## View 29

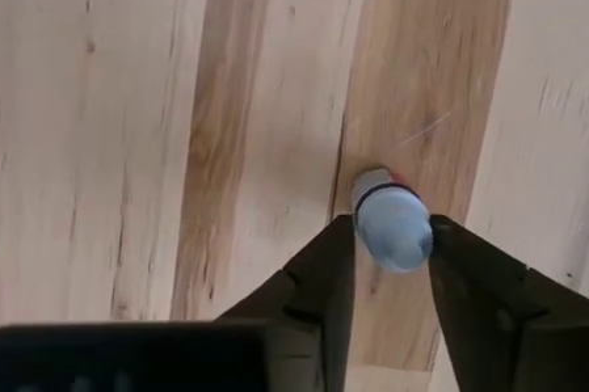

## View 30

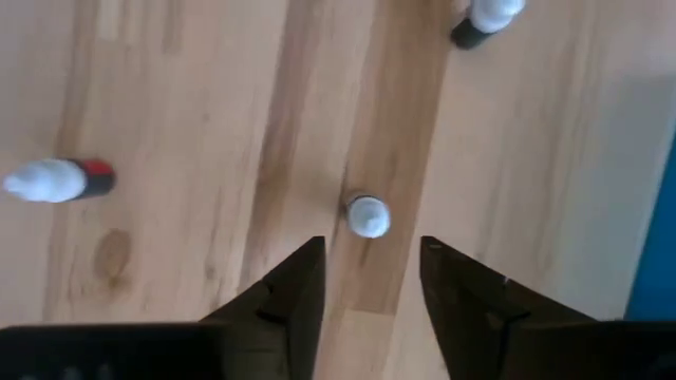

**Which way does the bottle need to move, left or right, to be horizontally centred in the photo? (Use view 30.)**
Right

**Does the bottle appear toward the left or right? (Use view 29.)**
Right

